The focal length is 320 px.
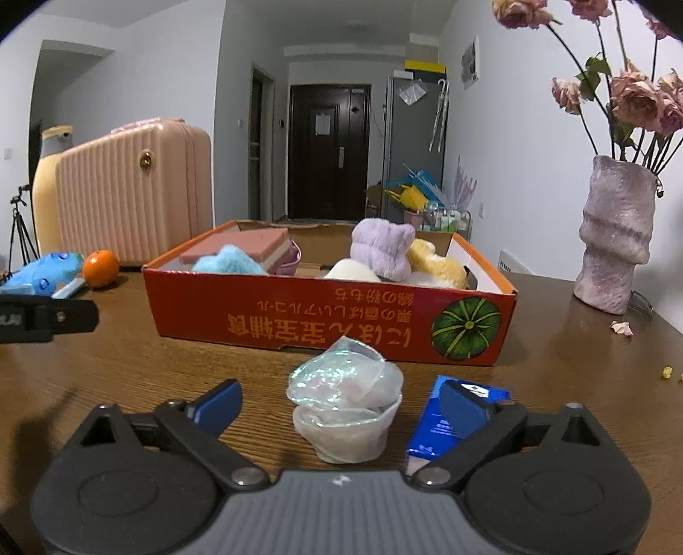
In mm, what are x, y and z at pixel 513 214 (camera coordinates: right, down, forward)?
(763, -420, 1232)

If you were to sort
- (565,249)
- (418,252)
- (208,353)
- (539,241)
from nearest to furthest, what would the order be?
(208,353) → (418,252) → (565,249) → (539,241)

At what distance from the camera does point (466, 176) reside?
1939 millimetres

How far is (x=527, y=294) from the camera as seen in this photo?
426mm

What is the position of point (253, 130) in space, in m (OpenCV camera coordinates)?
(-1.069, -2.132, 3.278)

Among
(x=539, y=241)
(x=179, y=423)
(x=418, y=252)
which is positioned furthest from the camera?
(x=539, y=241)

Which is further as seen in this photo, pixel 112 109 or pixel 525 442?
pixel 112 109

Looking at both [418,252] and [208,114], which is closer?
[418,252]

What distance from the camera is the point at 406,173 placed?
271.5 cm

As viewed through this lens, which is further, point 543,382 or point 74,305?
point 543,382

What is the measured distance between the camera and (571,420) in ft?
0.24

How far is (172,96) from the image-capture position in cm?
208.7

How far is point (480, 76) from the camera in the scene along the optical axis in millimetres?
1452

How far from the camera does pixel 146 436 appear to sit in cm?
7.6

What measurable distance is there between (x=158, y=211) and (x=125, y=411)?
32.8cm

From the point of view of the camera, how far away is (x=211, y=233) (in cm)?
38.0

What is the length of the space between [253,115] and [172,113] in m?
1.24

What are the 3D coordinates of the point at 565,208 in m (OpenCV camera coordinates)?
(0.721, -0.321, 0.805)

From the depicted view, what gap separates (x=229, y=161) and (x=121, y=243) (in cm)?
272.6

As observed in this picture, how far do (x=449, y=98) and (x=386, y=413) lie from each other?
3025 mm

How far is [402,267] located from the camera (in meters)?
0.28

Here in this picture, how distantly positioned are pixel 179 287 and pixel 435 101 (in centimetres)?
301.3

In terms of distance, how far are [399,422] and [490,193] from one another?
65.53 inches
